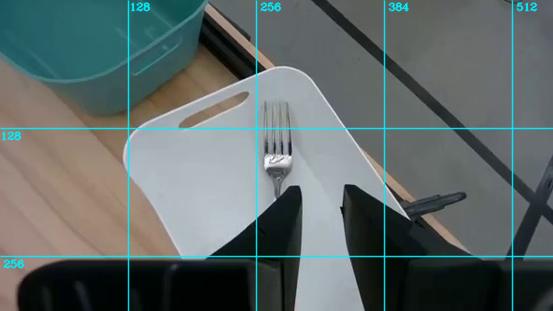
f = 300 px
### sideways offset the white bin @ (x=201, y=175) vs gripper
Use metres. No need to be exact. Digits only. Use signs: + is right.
-0.09

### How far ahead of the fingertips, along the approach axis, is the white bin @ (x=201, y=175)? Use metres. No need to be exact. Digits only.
0.13

